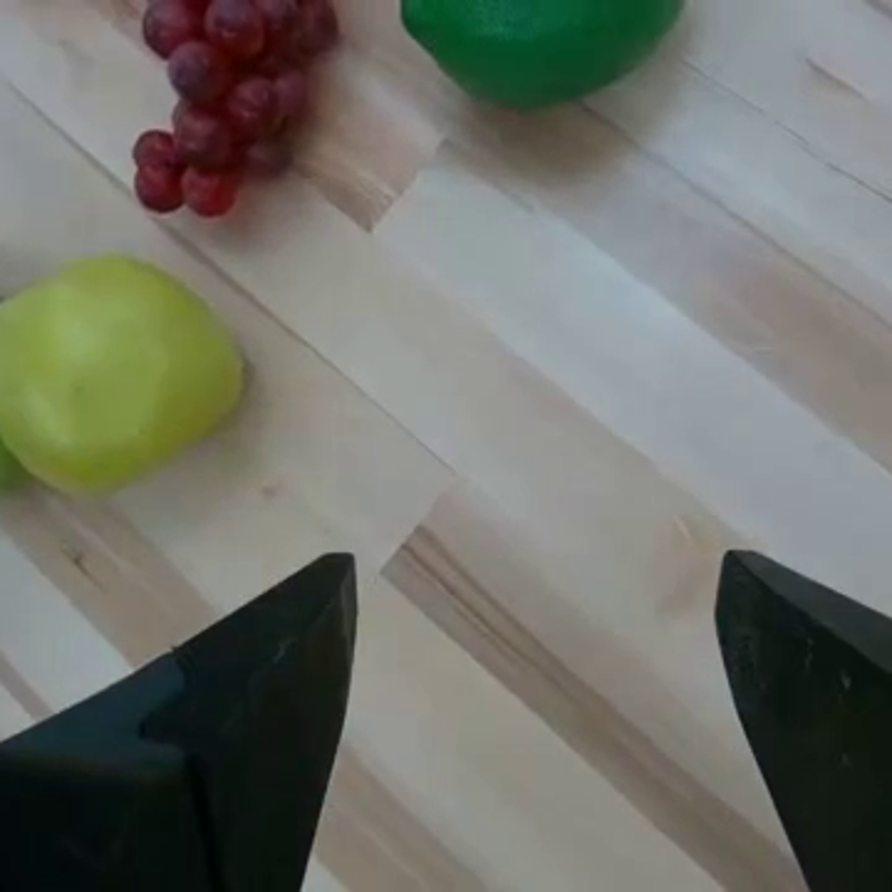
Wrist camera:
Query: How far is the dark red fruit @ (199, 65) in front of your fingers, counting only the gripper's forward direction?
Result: Around 18.0 cm to go.
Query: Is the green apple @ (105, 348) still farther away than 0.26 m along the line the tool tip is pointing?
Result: nope
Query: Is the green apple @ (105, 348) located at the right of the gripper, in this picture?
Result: nope
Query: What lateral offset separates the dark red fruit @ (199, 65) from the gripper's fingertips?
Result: It comes to 9.4 cm to the left.
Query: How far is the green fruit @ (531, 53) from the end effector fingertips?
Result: 18.0 cm from the fingertips.
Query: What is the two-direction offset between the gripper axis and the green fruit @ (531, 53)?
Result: Shift 0.7 cm to the right and 8.2 cm up.
